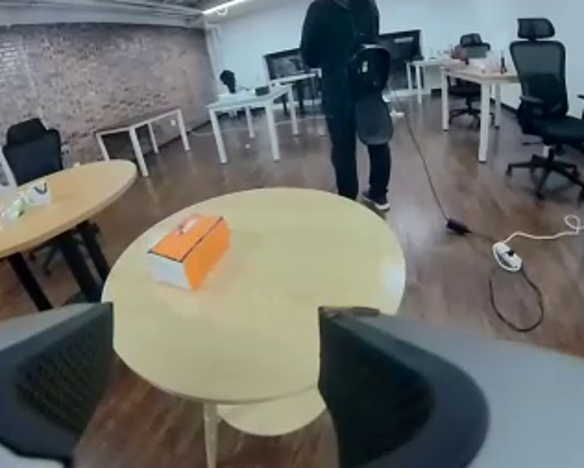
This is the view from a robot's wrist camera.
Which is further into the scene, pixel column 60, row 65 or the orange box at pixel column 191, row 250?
Pixel column 60, row 65, I'd say.

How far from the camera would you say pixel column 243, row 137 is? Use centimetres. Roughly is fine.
It's about 420 centimetres away.

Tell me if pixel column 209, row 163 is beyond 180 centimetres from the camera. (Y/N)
Y

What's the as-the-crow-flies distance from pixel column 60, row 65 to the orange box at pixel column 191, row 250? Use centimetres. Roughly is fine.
It comes to 392 centimetres.

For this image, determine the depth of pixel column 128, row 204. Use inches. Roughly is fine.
Close to 100 inches.

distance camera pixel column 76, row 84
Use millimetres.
Approximately 2611 millimetres.

